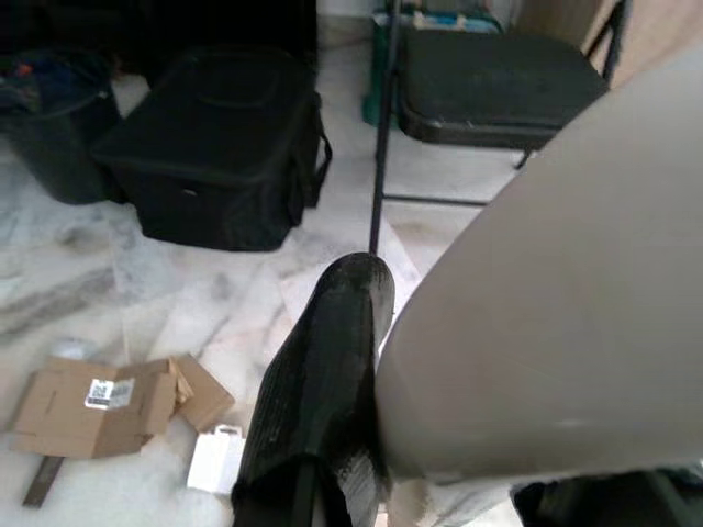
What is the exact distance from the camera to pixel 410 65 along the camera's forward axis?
0.752m

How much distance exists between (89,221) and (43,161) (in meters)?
0.146

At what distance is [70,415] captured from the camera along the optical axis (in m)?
0.709

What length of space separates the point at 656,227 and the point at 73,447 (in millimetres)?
846

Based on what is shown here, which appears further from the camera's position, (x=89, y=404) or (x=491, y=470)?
(x=89, y=404)

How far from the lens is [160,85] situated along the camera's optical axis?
94.8 centimetres

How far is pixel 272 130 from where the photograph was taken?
867 mm

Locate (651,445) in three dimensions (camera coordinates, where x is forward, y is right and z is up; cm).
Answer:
(6.1, 4.1, -2.6)

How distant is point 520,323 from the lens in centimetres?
6.6

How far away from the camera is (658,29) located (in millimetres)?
1030

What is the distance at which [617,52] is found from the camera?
815mm

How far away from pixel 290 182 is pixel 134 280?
1.229 ft

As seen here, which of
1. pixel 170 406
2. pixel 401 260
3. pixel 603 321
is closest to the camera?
pixel 603 321

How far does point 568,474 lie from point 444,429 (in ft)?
0.062

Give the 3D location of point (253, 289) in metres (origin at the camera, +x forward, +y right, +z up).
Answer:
(0.899, -0.201, -0.067)

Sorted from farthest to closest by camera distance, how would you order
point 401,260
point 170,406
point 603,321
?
point 401,260, point 170,406, point 603,321

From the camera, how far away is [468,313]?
7.2 cm

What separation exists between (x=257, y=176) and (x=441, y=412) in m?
0.766

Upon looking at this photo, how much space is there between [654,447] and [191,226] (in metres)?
0.921

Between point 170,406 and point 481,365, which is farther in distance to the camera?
point 170,406

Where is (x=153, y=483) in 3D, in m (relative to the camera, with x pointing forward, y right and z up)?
(0.681, -0.307, -0.350)

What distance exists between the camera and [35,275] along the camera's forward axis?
35.54 inches

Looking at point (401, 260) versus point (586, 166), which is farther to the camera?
point (401, 260)
